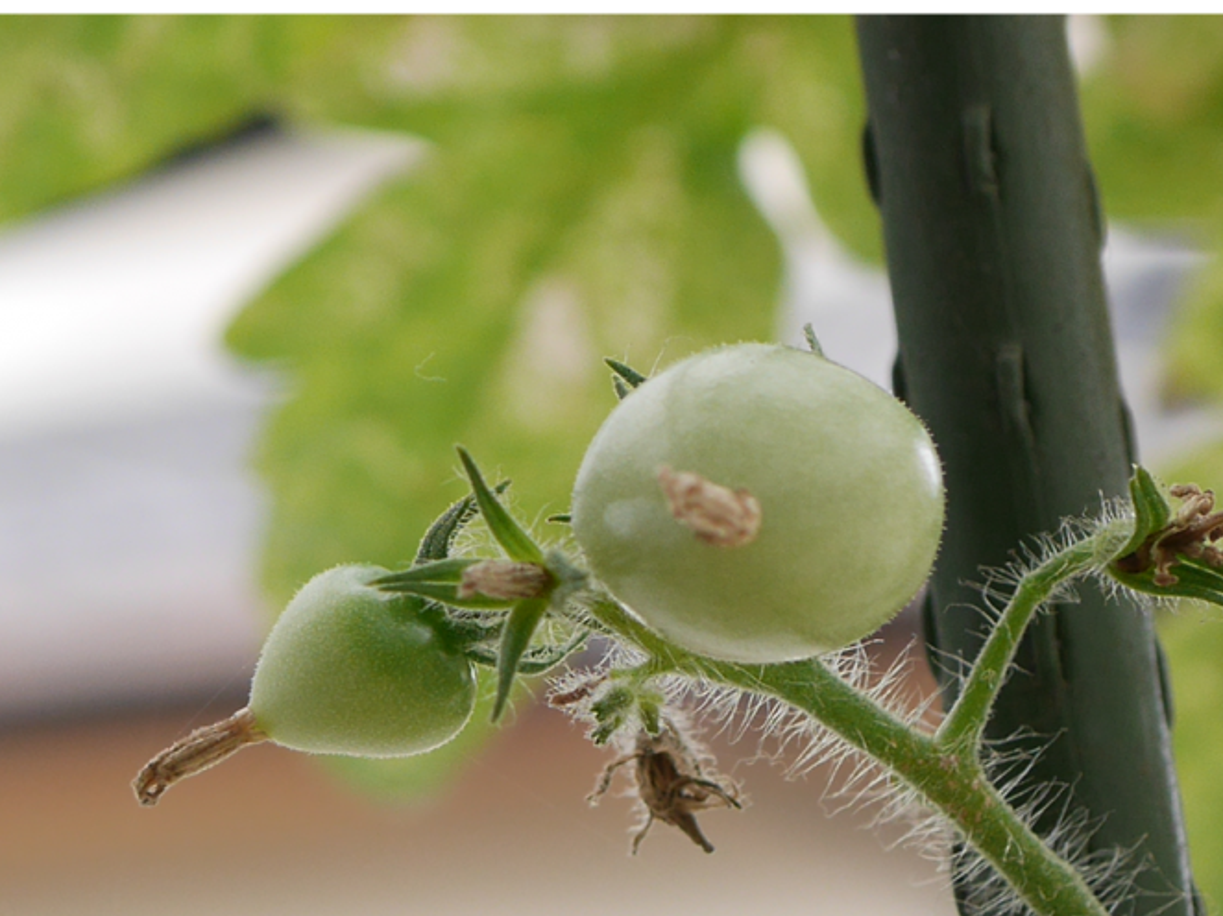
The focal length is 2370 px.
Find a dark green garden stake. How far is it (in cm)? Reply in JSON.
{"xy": [1083, 656], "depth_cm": 13.1}
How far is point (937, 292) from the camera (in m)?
0.14
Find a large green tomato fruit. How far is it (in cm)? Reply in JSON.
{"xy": [789, 523], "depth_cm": 10.0}
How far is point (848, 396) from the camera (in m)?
0.10
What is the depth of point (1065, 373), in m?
0.13
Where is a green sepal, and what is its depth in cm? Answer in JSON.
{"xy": [1179, 562], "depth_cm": 11.2}
